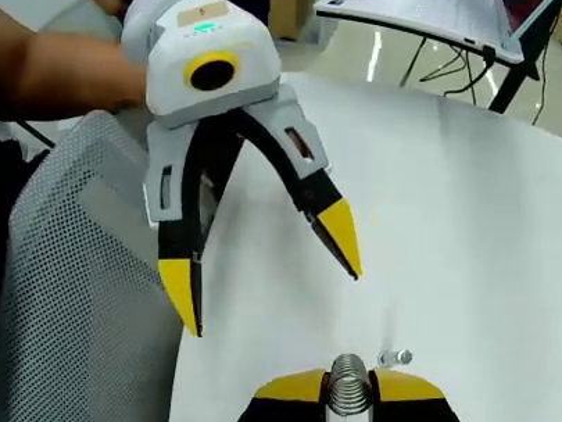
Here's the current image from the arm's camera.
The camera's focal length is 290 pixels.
If you measured from the camera, would the spot at pixel [326, 283] or the spot at pixel [387, 63] be closer?
Answer:
the spot at pixel [326, 283]
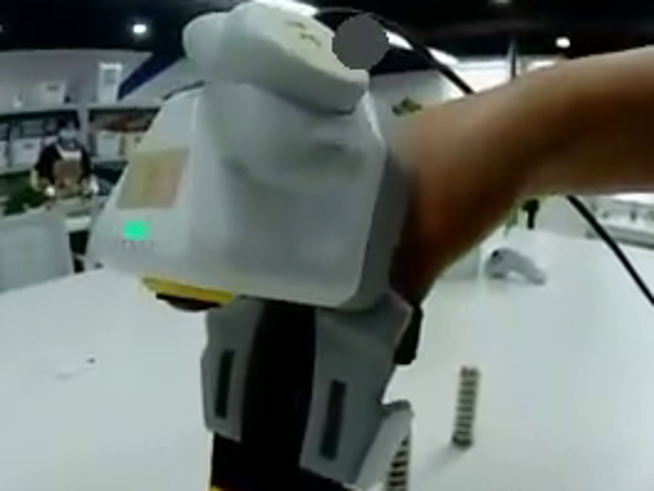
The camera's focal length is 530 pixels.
If you measured from the camera, would the spot at pixel [194, 482] or the spot at pixel [127, 147] be closer?
Answer:
the spot at pixel [194, 482]
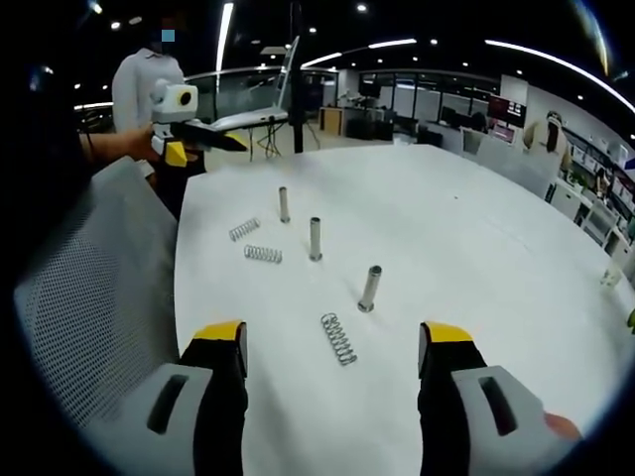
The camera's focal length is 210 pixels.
If you measured from the camera, would the spot at pixel [331, 161] or the spot at pixel [302, 289] be closer?
Answer:
the spot at pixel [302, 289]
